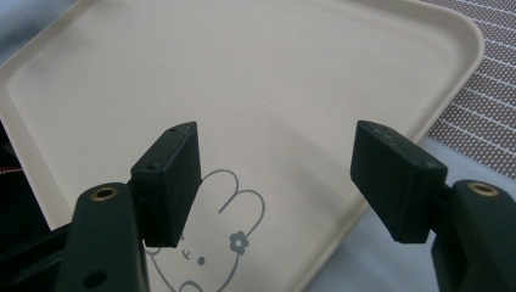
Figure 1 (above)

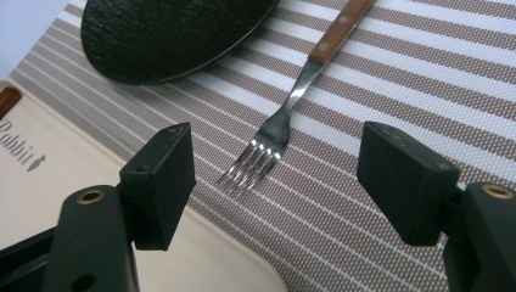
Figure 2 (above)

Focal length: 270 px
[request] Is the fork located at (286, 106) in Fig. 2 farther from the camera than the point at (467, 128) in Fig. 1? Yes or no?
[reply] Yes
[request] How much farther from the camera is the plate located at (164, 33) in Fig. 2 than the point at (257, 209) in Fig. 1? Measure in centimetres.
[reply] 8.5 cm
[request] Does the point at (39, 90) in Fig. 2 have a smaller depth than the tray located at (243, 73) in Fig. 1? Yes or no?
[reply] No
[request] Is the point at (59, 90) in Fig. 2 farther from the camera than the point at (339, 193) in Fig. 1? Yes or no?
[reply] Yes
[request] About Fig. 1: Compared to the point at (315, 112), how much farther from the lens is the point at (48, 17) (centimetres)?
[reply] ~17.4 cm
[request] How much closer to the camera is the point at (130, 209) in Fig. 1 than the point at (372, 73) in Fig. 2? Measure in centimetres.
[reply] 11.2 cm
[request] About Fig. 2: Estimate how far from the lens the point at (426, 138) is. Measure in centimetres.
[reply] ~15.3 cm
